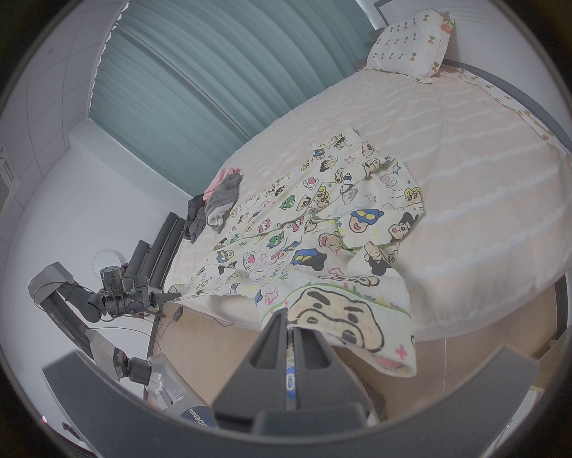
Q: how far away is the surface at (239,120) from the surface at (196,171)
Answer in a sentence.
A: The distance from the surface at (196,171) to the surface at (239,120) is 1.09 metres.
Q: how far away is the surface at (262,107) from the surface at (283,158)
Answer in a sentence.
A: The distance from the surface at (283,158) to the surface at (262,107) is 1.21 metres.
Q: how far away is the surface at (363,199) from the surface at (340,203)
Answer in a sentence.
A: The distance from the surface at (340,203) to the surface at (363,199) is 0.05 metres.
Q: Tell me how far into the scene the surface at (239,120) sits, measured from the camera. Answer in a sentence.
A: The distance from the camera to the surface at (239,120) comes out to 1.43 metres.
